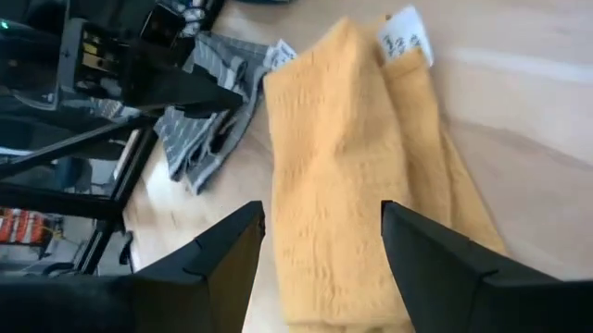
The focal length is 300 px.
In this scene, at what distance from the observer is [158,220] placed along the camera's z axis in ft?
1.626

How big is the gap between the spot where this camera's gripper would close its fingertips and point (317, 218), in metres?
0.098

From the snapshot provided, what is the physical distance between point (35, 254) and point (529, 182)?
4.501 meters

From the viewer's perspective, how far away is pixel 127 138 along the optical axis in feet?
2.218

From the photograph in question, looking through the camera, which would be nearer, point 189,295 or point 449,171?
point 189,295

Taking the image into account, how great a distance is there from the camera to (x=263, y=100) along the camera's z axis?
37.0 centimetres

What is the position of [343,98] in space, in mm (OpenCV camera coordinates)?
(33, -48, 211)

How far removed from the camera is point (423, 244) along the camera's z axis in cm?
7.7

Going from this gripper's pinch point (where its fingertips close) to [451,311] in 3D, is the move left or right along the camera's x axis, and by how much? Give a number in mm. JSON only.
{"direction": "right", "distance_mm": 24}

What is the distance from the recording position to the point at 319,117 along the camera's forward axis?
23.8cm

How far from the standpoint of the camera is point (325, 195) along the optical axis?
0.206 meters

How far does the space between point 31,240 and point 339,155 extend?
4.452 metres

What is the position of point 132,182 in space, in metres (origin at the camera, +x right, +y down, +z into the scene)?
(-0.339, 0.033, 0.621)

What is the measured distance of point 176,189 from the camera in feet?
1.585

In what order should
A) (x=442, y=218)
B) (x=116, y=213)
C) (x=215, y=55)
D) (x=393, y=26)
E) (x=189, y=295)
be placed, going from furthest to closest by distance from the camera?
(x=116, y=213) → (x=215, y=55) → (x=393, y=26) → (x=442, y=218) → (x=189, y=295)

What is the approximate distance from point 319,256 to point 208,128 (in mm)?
289

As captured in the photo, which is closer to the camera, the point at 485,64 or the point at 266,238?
the point at 485,64

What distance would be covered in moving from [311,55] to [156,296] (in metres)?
0.238

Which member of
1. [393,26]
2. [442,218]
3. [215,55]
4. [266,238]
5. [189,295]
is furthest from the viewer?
[215,55]

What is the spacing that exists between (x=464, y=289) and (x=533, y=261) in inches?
5.22

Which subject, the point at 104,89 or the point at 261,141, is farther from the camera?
the point at 261,141

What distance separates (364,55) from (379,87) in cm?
2.7

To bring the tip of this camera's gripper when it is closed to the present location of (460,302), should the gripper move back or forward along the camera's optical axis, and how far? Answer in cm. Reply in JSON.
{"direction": "back", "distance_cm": 4.6}

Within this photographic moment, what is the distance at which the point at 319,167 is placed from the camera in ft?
0.718

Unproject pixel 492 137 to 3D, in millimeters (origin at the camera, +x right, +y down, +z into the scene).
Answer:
(122, -18, 186)

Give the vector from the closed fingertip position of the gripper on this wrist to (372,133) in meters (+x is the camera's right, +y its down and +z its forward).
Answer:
(0.041, -0.041, 0.092)

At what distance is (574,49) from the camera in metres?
0.170
